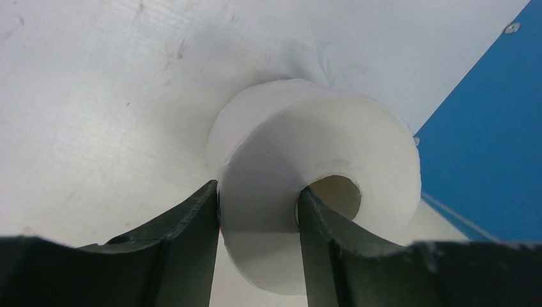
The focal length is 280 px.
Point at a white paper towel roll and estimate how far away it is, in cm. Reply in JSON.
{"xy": [300, 132], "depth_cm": 12.2}
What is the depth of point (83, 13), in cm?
17.8
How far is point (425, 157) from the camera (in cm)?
24.2
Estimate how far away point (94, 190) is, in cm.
21.8
